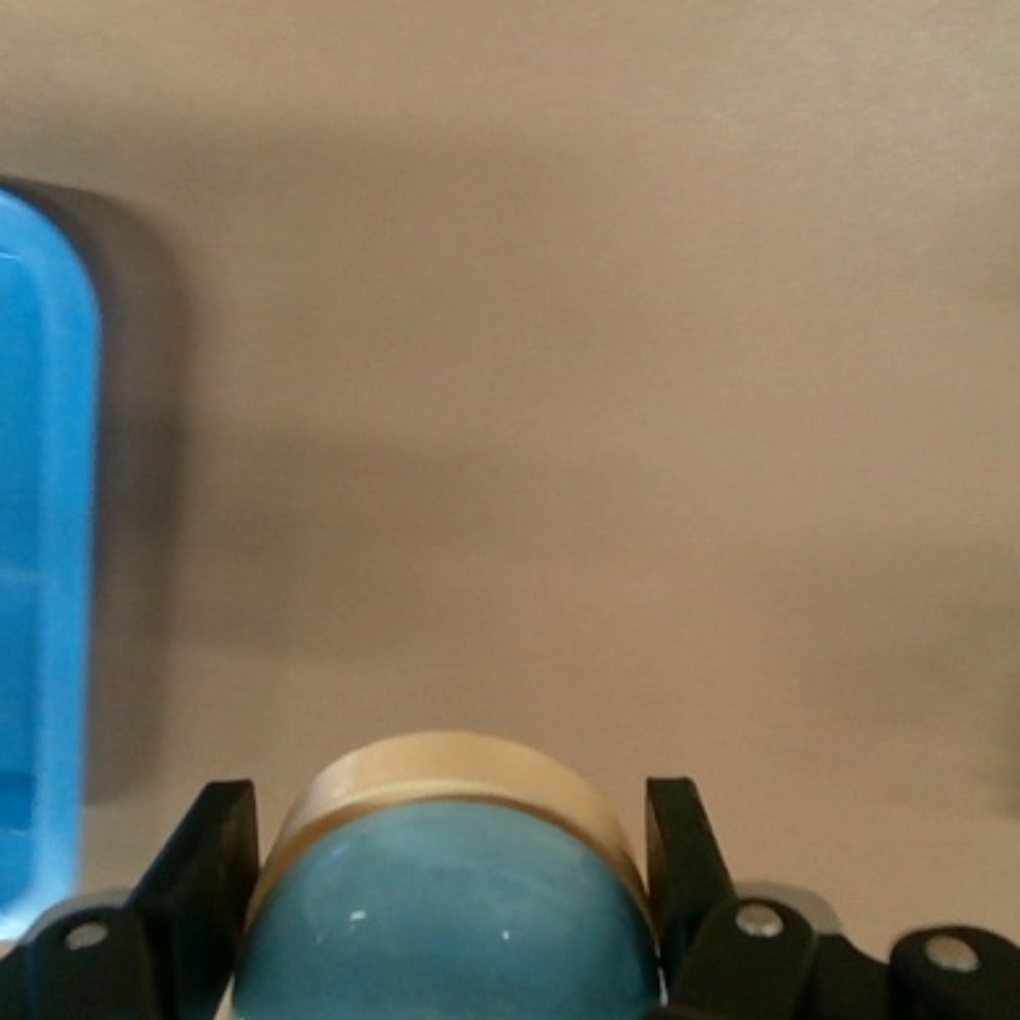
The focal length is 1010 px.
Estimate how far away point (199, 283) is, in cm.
30.2
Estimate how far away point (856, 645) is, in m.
0.326
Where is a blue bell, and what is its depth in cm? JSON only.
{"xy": [452, 958], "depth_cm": 12.2}
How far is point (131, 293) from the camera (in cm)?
30.5
